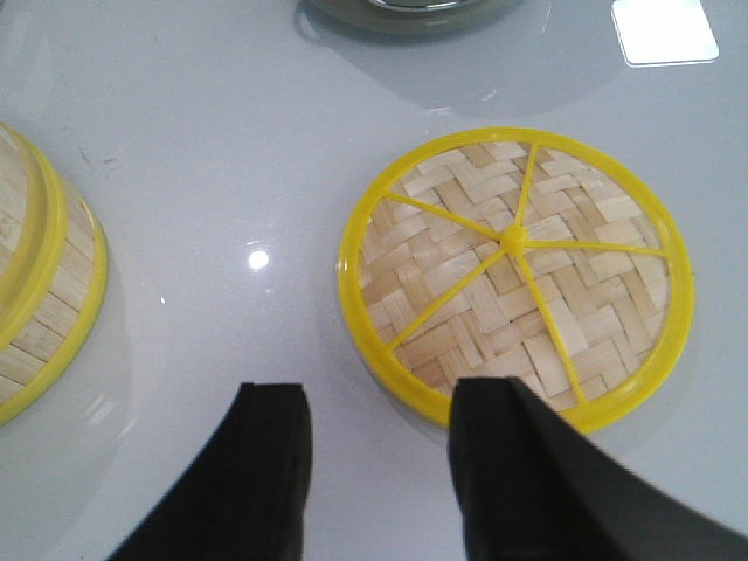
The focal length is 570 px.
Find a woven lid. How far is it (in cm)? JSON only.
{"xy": [516, 269], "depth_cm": 34.7}
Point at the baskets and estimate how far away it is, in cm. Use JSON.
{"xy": [41, 293], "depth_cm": 34.5}
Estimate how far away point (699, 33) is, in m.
0.480
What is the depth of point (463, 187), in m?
0.387
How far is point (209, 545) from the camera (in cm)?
7.0
